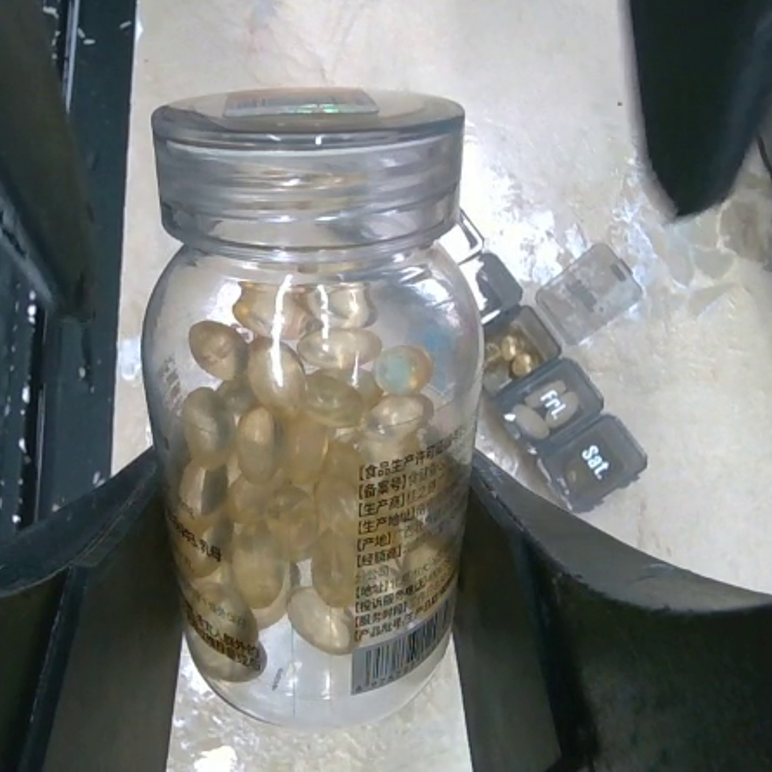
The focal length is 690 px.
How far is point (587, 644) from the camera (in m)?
0.06
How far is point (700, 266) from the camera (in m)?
0.31
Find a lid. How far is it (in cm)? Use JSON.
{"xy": [280, 174], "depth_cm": 7.3}
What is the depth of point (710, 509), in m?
0.29
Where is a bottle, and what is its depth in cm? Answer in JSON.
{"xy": [314, 330], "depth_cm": 8.3}
